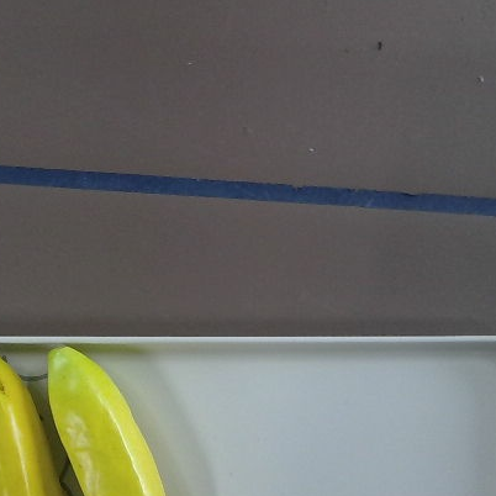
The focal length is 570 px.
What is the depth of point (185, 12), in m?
0.317
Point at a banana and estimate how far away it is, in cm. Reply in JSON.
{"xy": [112, 460], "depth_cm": 27.6}
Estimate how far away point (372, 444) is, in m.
0.313
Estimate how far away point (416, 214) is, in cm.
31.9
